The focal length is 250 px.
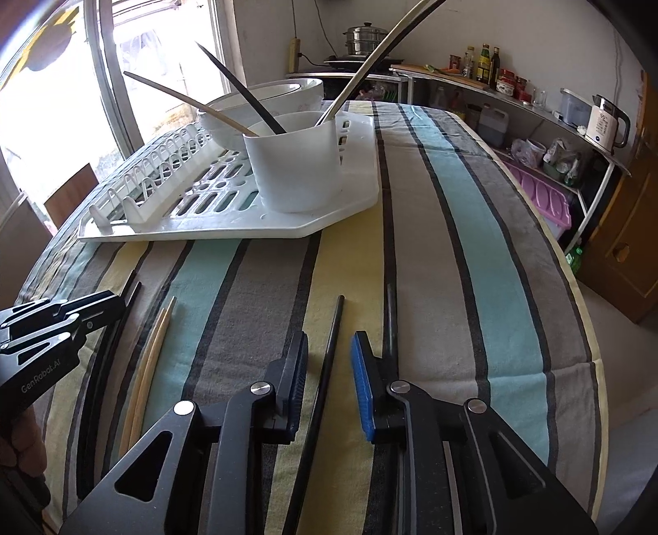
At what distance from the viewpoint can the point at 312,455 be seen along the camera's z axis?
0.309ft

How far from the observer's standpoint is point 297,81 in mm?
264

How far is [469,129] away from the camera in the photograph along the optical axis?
0.34 metres

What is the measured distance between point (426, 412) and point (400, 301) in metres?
0.08

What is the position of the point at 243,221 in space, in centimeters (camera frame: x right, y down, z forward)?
(-6.3, -4.1, 17.9)

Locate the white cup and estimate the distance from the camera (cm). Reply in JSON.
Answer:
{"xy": [295, 161], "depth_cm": 15.1}

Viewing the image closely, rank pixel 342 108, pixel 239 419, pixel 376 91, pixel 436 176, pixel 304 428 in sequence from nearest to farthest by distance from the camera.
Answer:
pixel 239 419 → pixel 304 428 → pixel 436 176 → pixel 342 108 → pixel 376 91

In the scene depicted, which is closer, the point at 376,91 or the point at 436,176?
the point at 436,176

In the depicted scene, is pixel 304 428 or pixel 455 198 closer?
pixel 304 428

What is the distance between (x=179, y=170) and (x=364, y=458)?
326 mm

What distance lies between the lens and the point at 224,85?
1024 mm

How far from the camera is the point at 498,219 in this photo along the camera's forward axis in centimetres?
18.4

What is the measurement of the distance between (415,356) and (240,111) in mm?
251

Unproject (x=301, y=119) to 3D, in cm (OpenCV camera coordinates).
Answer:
(-2.1, -12.7, 17.6)

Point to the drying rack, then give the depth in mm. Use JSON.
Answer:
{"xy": [329, 214], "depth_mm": 162}

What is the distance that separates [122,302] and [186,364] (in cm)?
8.3

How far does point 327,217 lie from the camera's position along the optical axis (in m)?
0.16

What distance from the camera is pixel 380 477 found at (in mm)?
85

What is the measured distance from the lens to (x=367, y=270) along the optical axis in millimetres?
158
